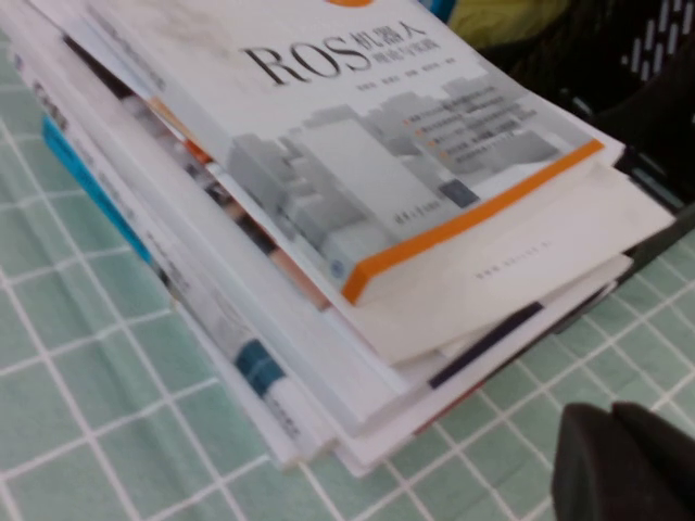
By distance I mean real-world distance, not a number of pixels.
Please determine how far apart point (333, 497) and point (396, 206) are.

Roughly 14.0 cm in a straight line.

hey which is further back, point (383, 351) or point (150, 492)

It would be point (150, 492).

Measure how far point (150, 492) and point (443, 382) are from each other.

Looks like 13.5 cm.

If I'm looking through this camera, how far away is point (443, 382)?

Estimated at 27.3 cm.

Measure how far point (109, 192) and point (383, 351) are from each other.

Looks like 15.8 cm.

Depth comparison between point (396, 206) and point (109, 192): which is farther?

It's point (109, 192).

